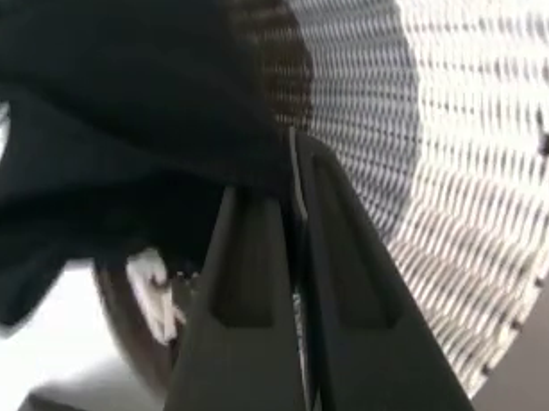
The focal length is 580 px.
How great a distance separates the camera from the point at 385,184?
0.560 meters

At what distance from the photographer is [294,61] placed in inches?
23.87

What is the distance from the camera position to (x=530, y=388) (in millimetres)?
934

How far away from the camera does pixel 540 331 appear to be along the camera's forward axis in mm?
946

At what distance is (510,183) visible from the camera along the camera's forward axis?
462mm

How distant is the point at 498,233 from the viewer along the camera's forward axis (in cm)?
47.5

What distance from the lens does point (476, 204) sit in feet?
1.603

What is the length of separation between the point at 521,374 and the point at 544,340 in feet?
0.209

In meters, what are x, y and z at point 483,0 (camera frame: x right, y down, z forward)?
(0.143, -0.141, 0.402)

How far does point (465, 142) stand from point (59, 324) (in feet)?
1.711

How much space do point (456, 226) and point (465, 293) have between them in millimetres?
56

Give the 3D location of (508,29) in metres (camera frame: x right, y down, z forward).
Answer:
(0.159, -0.121, 0.403)

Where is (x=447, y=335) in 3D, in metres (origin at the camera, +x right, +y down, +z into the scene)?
(0.138, 0.103, 0.489)

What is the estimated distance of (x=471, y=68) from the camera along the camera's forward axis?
0.449 metres

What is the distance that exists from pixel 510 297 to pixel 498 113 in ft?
0.463

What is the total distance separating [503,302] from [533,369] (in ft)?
1.790

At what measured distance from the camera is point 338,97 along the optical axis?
0.587m
